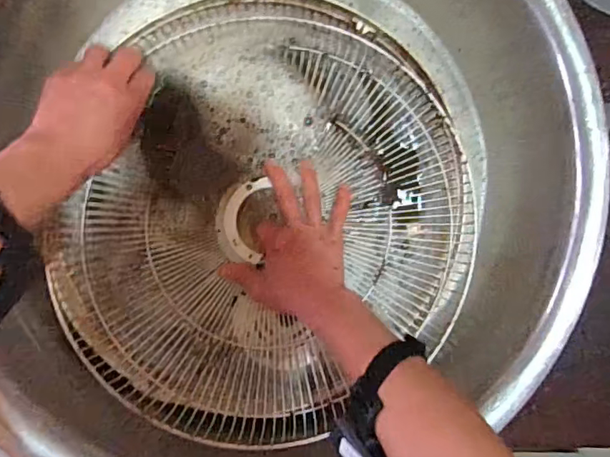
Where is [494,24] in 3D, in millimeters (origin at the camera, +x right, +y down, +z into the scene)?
(203, -219, 505)

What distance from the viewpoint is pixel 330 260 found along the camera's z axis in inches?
21.30

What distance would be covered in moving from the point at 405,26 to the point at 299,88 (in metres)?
0.15

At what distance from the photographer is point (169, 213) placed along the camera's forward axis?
1.933 feet

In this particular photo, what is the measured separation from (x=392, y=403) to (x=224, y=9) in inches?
17.36

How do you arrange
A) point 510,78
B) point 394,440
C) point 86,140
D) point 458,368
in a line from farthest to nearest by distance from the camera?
1. point 458,368
2. point 510,78
3. point 86,140
4. point 394,440

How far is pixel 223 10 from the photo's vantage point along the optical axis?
556mm

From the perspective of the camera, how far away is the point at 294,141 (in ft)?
1.91

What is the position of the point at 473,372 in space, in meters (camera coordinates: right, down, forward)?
(0.188, 0.157, 0.567)

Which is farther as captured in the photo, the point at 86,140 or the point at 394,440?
the point at 86,140

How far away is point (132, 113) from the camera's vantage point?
0.50 m

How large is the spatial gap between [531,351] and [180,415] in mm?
350

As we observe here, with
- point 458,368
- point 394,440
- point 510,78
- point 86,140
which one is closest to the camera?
point 394,440

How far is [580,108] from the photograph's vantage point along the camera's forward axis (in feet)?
1.48

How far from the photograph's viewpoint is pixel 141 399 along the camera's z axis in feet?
1.78

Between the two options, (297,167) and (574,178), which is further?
(297,167)

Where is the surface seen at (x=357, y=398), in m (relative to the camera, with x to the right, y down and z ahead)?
(0.046, 0.140, 0.437)

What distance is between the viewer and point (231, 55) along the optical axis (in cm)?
56.9

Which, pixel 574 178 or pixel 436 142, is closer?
pixel 574 178

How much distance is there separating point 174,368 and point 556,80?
48.6 centimetres

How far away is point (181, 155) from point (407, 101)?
26.5 cm

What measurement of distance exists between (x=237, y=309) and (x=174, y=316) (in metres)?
0.07

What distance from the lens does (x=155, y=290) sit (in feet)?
1.91
